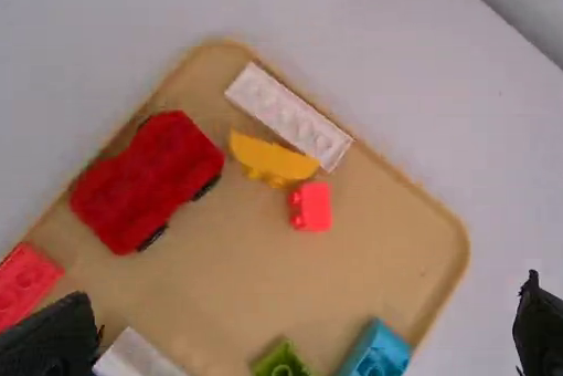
**Question:** Looking at the gripper, is the small red block at (6, 296) off to its left or its right?
**Answer:** Left.

**Question:** Would the gripper still be short of the curved yellow block at (266, 160) after advancing 9 centimetres in the direction it points?
**Answer:** Yep.

**Question:** Along the gripper's forward direction, how far do the fingertips have left to the small red block at (6, 296)? Write numbers in words.
**Answer:** Fourteen centimetres.

**Question:** State the lateral offset of the curved yellow block at (266, 160) with respect to the gripper tips. Write numbers in words.
**Answer:** Left by three centimetres.

